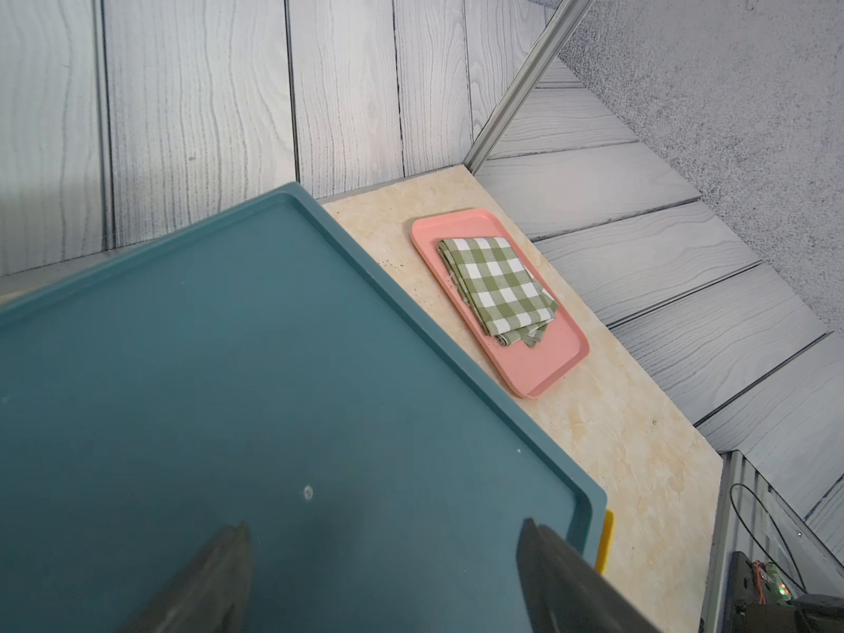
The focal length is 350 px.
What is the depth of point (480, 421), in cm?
15.5
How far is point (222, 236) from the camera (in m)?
0.150
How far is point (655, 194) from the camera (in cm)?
58.9
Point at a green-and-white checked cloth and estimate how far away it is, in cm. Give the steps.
Position in the image: (508, 299)
Endpoints: (458, 238), (540, 340)
Span in pixels = √((540 − 458)² + (340 − 238)²) = 131 px
Physical span ≈ 19.3 cm
Distance from the camera = focal length × physical span ÷ span in pixels = 350 × 19.3 ÷ 131 = 51.6 cm
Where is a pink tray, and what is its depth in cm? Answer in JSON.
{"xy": [529, 367], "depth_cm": 51.1}
